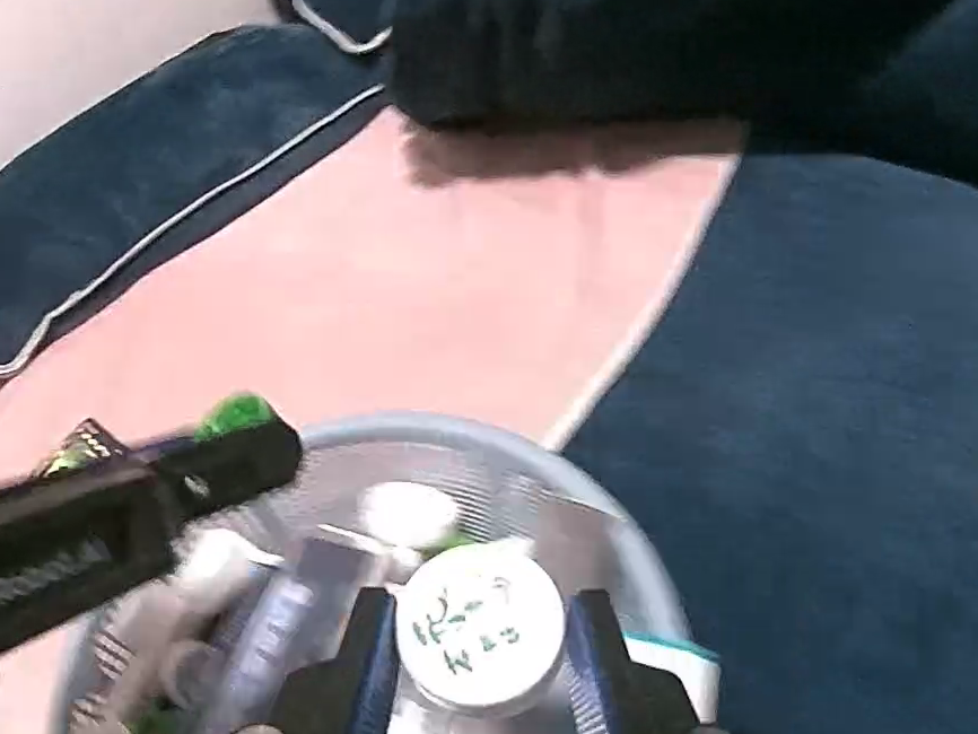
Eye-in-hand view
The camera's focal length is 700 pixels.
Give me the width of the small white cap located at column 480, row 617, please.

28 millimeters

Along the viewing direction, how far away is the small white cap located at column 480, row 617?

113 millimeters

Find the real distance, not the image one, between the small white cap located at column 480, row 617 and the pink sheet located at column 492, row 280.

403 millimeters

